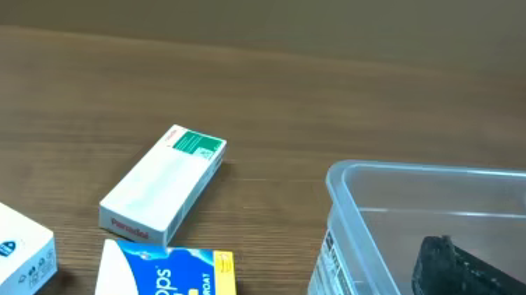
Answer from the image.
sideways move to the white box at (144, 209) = 37 millimetres to the left
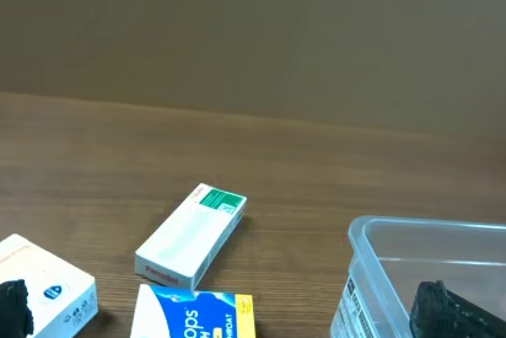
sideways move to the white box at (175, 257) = 37 millimetres to the left
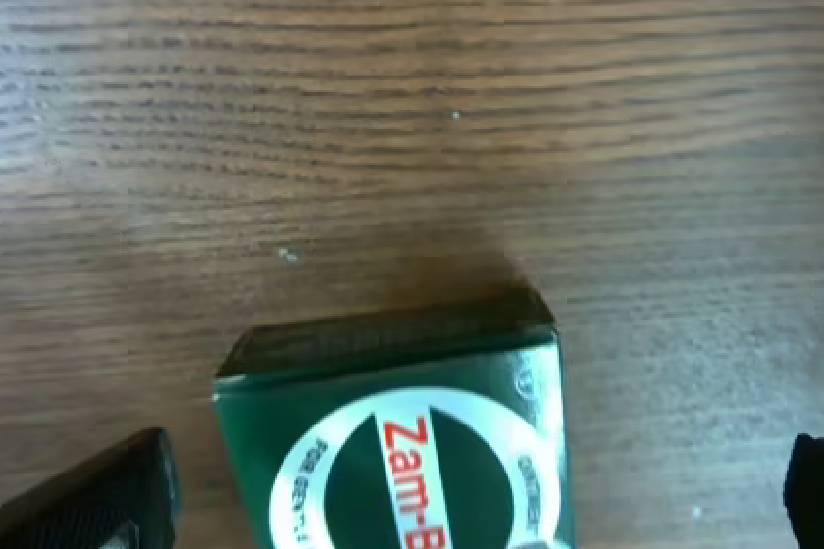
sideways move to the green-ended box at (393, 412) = 19 millimetres to the left
